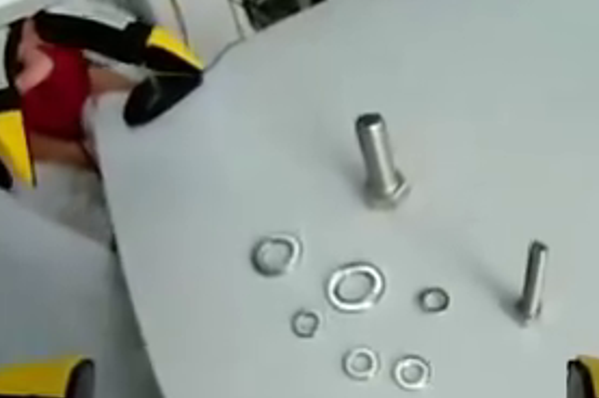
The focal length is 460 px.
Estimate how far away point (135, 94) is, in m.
0.55
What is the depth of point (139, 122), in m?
0.53
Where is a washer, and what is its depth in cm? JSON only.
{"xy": [344, 301], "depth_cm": 27.0}
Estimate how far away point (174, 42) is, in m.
0.33
